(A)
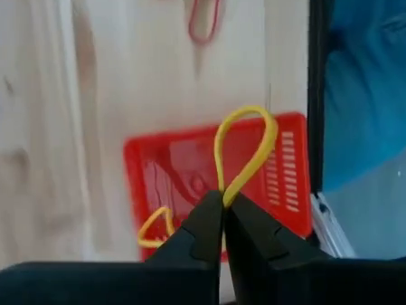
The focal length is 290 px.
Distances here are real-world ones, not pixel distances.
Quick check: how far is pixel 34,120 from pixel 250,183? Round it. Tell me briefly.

Just about 0.21 metres.

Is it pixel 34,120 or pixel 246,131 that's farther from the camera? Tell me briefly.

Pixel 246,131 is the farther one.

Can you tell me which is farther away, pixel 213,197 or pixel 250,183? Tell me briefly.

Probably pixel 250,183.

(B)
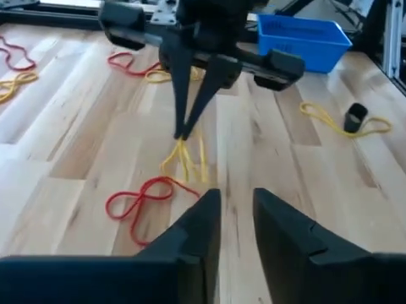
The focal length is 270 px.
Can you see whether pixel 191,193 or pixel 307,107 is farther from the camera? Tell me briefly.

It would be pixel 307,107.

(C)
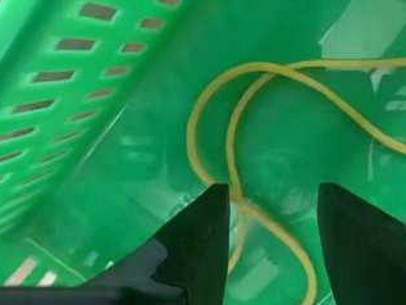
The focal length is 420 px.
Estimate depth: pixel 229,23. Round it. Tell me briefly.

Pixel 229,23 sits about 0.10 metres away.

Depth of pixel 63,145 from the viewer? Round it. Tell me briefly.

That's 0.11 metres.

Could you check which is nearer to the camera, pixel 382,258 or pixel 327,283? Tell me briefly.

Pixel 382,258 is nearer the lens.

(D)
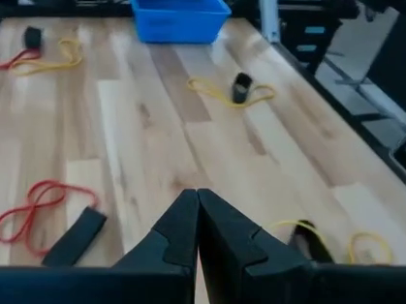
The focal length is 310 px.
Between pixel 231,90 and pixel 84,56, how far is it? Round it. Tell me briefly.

approx 0.22 metres

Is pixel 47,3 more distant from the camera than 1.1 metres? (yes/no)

No.

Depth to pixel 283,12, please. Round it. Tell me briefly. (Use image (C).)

Close to 0.10 metres.

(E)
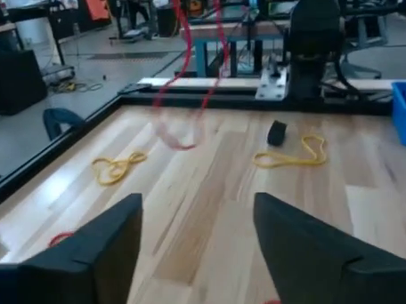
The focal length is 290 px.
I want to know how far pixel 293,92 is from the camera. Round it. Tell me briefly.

Maybe 0.53 metres.

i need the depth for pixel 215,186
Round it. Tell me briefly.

Approximately 0.36 metres.

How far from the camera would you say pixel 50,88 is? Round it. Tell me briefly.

About 3.61 metres from the camera.

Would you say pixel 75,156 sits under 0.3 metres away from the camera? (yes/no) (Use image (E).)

No.

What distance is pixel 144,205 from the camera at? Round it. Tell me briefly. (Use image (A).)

Approximately 0.27 metres.

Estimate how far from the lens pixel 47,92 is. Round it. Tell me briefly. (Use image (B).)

0.38 metres.

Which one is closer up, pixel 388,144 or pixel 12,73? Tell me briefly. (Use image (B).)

The nearer one is pixel 388,144.

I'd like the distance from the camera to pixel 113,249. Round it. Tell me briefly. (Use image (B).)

The depth is 0.23 metres.

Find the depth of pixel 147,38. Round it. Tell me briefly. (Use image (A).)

Approximately 0.26 metres.

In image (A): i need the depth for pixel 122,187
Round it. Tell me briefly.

Depth: 0.27 metres.

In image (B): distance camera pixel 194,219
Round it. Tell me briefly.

That's 0.08 metres.

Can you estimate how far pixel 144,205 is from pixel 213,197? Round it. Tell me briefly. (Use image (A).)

~0.19 metres

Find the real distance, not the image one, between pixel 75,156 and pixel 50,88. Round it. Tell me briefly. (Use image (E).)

That's roughly 3.75 metres.

